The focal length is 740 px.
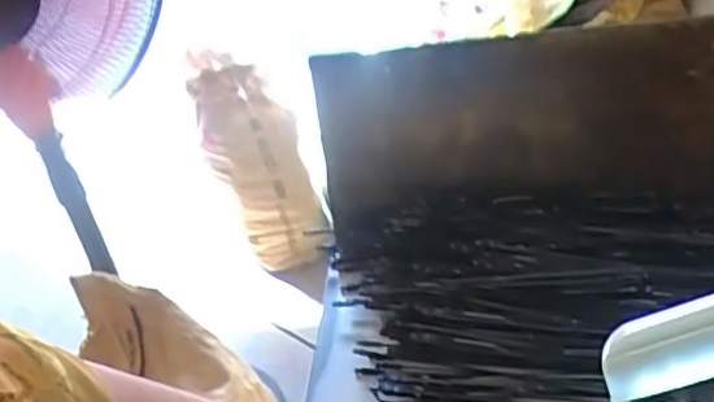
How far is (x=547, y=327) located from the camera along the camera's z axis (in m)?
0.472

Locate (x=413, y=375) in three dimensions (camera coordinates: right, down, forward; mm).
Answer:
(35, 107, 455)

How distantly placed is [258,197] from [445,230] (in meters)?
1.473

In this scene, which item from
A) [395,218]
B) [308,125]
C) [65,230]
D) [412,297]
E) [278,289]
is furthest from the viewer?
[278,289]

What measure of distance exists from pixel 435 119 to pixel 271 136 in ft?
4.228

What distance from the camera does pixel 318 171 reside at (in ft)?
6.106

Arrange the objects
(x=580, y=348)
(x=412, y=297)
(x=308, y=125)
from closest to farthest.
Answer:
(x=580, y=348) < (x=412, y=297) < (x=308, y=125)

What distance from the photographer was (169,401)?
12.11 inches

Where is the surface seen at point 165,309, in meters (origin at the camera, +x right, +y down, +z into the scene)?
(-0.214, 0.121, 0.831)

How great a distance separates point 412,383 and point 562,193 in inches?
7.58

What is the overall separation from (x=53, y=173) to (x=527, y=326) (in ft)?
3.041

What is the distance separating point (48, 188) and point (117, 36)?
30.9cm

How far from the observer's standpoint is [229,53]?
1881 millimetres

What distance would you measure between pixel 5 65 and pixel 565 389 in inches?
38.55

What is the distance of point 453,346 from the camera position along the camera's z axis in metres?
0.469

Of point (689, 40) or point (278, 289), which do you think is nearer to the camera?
point (689, 40)

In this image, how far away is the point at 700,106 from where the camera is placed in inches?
23.41

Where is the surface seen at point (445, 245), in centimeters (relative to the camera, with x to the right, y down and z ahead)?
(6.4, 3.2, 53.6)

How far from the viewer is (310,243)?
6.372 ft

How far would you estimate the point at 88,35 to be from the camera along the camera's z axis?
104.9cm

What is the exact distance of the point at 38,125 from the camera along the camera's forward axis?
1136mm

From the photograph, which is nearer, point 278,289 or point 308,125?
point 308,125

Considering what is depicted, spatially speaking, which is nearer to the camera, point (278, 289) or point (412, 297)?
point (412, 297)
